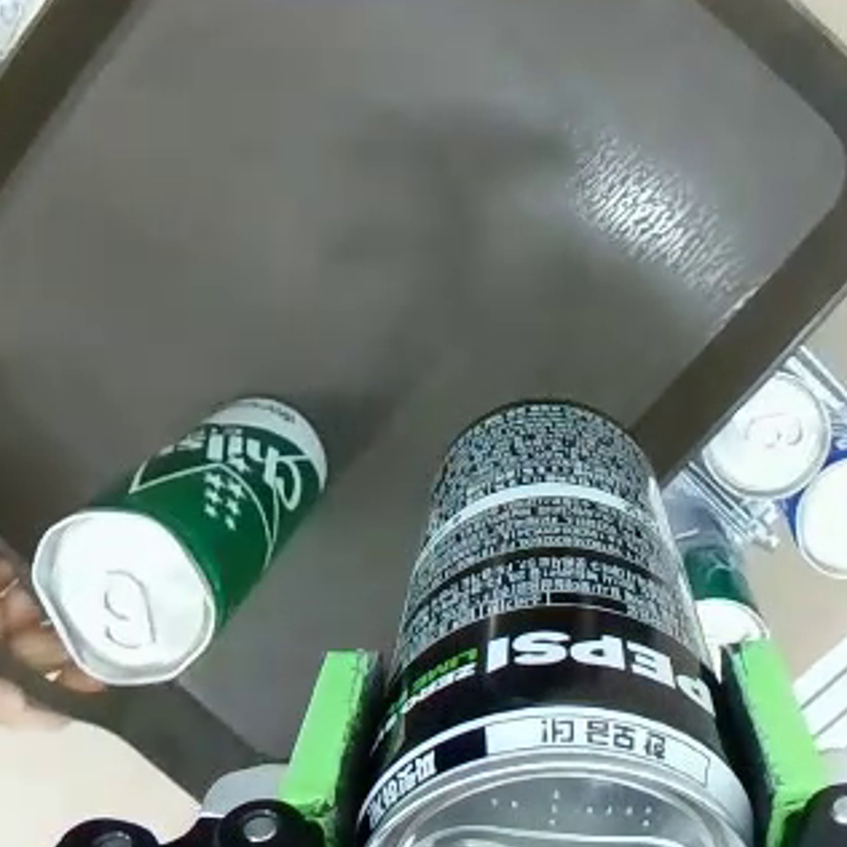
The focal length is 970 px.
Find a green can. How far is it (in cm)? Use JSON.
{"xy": [146, 572], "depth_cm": 24.7}
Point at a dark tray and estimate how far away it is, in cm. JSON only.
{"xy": [371, 138], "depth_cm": 35.3}
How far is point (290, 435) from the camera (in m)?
0.347
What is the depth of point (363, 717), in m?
0.128
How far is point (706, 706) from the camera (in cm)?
11.7
